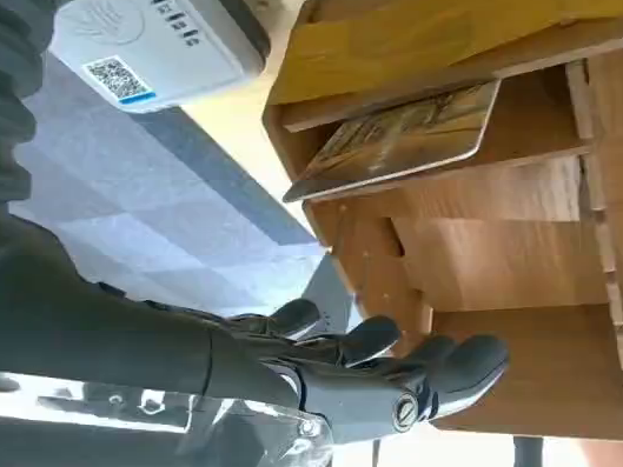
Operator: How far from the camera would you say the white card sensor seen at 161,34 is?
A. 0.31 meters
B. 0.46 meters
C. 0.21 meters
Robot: C
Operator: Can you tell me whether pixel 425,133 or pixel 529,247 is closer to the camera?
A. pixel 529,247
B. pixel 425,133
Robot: B
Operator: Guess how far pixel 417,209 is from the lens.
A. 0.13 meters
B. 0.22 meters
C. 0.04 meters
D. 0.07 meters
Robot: B
